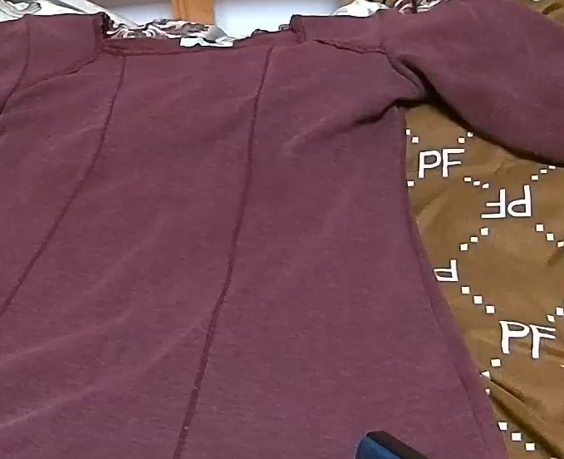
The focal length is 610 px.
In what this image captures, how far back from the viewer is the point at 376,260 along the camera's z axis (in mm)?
349

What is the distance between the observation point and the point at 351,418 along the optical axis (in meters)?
0.268

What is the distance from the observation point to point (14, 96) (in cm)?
50.1

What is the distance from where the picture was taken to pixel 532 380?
276 millimetres

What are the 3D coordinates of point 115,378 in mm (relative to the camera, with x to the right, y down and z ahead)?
(-81, 74, 292)

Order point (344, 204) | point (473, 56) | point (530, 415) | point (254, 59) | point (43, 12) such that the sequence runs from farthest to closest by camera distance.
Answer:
point (43, 12), point (254, 59), point (473, 56), point (344, 204), point (530, 415)

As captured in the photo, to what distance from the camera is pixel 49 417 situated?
0.884ft

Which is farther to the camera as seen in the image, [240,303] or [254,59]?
[254,59]

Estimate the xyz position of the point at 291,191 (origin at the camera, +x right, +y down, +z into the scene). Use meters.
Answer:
(0.007, -0.024, 0.398)

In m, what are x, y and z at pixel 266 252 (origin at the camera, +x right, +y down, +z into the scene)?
(-0.009, 0.013, 0.354)

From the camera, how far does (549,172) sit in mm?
387

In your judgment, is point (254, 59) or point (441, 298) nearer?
point (441, 298)

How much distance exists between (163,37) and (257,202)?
313mm

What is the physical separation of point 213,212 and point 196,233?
2.0 cm

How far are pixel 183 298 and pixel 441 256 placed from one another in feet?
0.512

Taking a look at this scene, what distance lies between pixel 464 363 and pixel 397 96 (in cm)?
21.9

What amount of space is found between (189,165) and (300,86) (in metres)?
0.109

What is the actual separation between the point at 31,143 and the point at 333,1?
1.332 feet

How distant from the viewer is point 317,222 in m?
0.369

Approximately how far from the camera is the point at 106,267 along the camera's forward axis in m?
0.367

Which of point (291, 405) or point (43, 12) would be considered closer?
point (291, 405)

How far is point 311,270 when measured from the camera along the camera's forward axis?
1.112ft

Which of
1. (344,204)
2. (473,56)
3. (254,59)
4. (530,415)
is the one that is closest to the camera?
(530,415)
